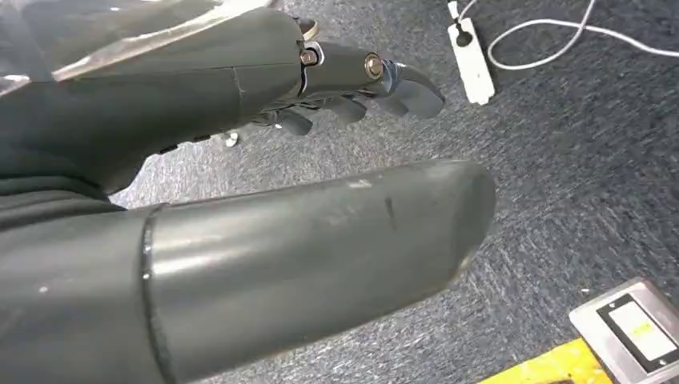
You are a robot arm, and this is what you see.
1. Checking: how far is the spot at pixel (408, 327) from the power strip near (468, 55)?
Estimated: 60.0cm.
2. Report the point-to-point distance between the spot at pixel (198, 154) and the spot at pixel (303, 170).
About 46.8cm, straight-line.
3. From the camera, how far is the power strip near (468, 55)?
The power strip near (468, 55) sits about 77.3cm away.
